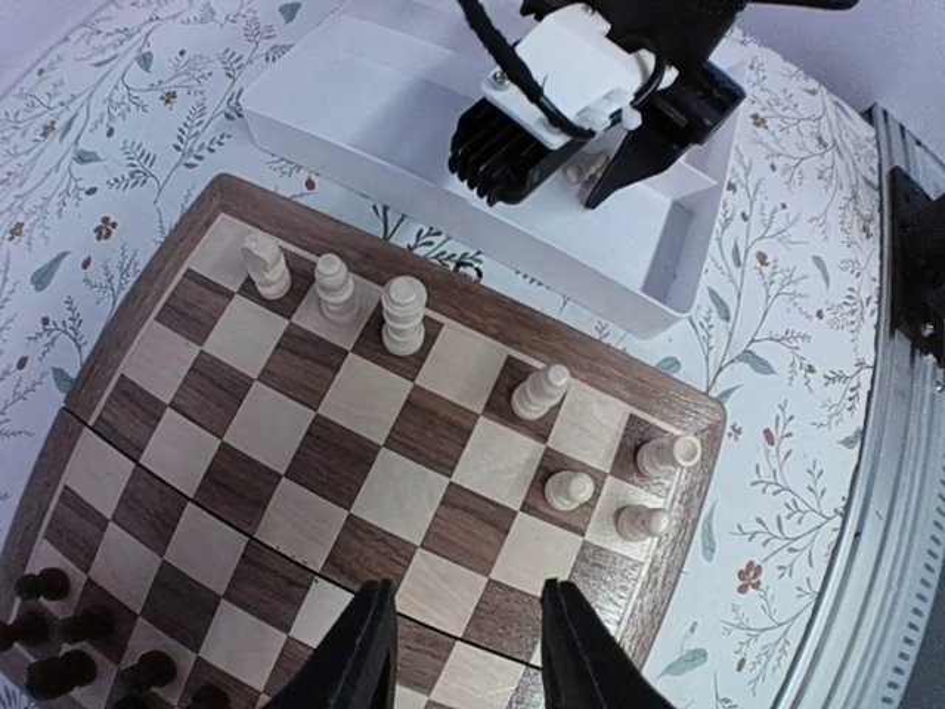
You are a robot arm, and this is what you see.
Q1. Is the board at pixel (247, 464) leftward or rightward of the gripper?
A1. Left

Q2. In the approach direction, what's the distance between the fingertips and the board?
A2. Around 8.7 cm

Q3. which direction should the robot hand go, and how much, to face the white tray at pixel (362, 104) straight on
A3. Left by 6.7 cm and up by 10.1 cm

Q4. What left-right shift would put the TCP in line with the floral cloth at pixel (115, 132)?
A4. Left by 23.9 cm

Q5. Tell me whether the jaws would still fall short of the white tray once pushed 17 cm along their axis. Yes or no?
A5. Yes

Q6. Would moving the gripper 34 cm in its pointing direction leave it still before the floral cloth? Yes or no?
A6. No

